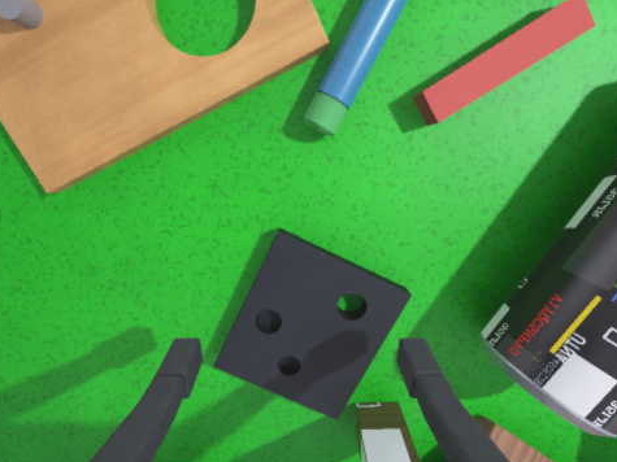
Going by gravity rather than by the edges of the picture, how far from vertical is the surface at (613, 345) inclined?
63°
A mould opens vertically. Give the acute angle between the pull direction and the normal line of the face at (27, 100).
0°
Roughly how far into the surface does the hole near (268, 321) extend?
0.6 cm
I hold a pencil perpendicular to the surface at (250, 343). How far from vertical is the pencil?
0°
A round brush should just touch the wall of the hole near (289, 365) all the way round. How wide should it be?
1.1 cm
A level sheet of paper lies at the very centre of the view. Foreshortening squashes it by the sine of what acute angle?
78°
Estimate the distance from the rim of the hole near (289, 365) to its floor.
0.5 cm
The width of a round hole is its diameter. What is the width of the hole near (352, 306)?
1.3 cm
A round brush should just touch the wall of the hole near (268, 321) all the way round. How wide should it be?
1.2 cm
